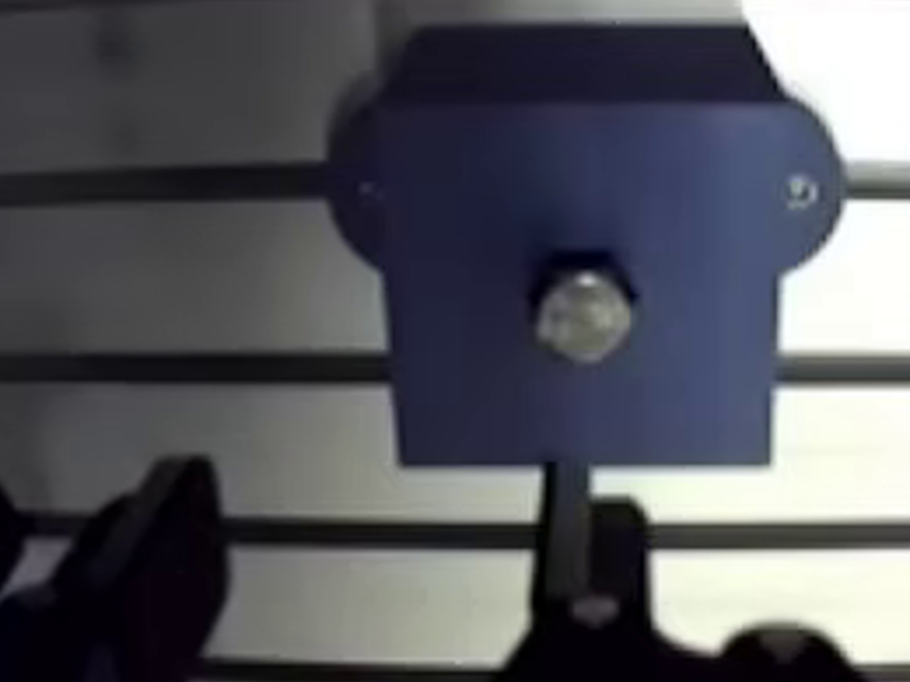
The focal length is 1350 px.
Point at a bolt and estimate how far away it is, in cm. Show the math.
Pixel: (586, 316)
Endpoints: (550, 350), (617, 283)
Apparent size = √((617 - 550)² + (350 - 283)²) = 95 px
True size ≈ 1.7 cm
Depth = focal length × true size / apparent size = 1350 × 1.7 / 95 = 24.2 cm
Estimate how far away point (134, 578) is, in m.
0.143
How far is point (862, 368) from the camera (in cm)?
33.9
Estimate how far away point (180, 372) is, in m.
0.337
